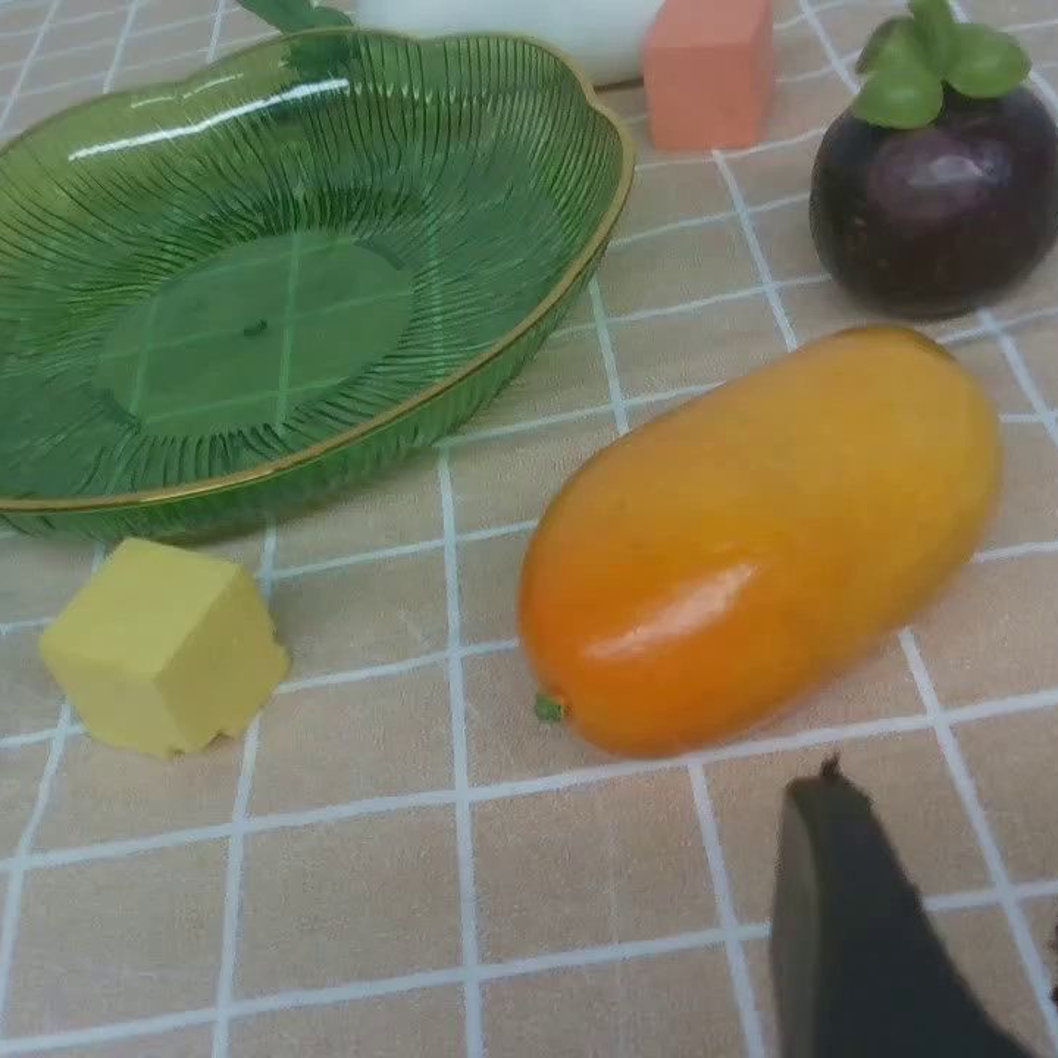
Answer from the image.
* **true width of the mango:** 0.064 metres
